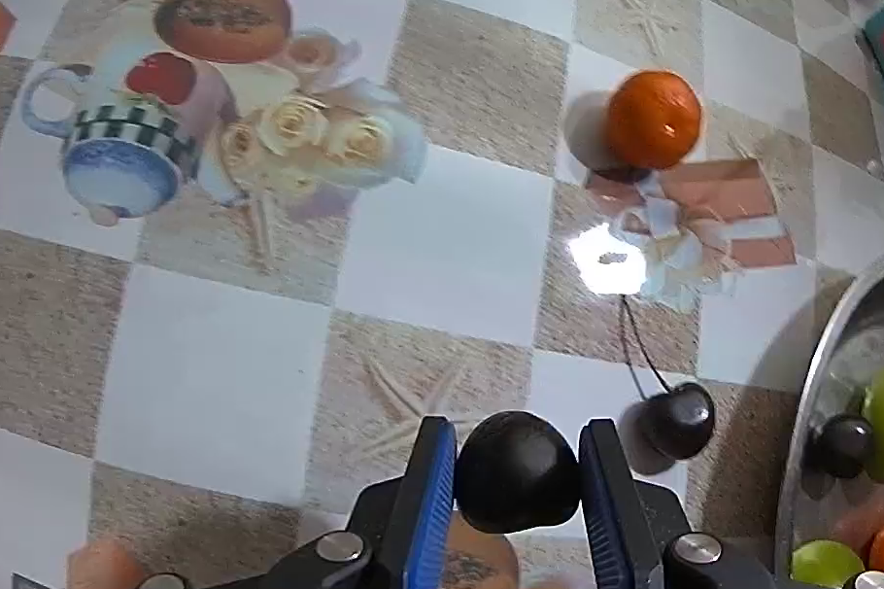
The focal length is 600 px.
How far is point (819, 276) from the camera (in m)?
0.251
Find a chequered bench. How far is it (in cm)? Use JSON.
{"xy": [210, 332], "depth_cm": 16.3}
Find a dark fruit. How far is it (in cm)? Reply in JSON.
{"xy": [516, 470], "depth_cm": 10.7}
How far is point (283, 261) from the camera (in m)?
0.175
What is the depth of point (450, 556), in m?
0.172
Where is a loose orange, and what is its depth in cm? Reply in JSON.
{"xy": [654, 119], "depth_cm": 20.1}
